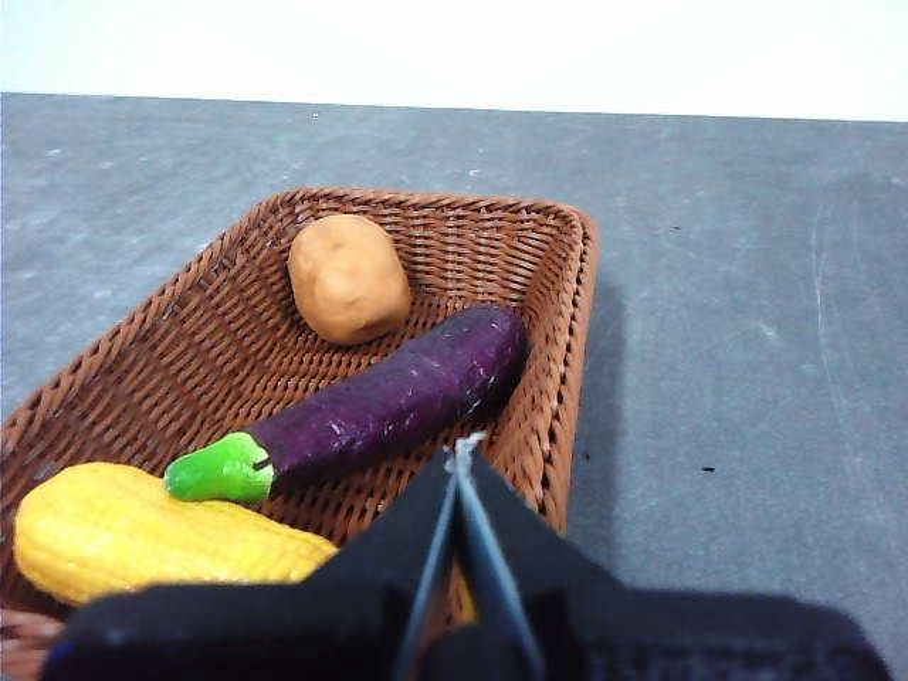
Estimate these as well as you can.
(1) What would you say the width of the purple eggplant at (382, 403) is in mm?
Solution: ~33 millimetres
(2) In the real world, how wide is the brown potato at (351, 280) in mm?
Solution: ~55 millimetres
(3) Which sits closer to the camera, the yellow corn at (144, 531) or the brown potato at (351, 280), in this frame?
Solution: The yellow corn
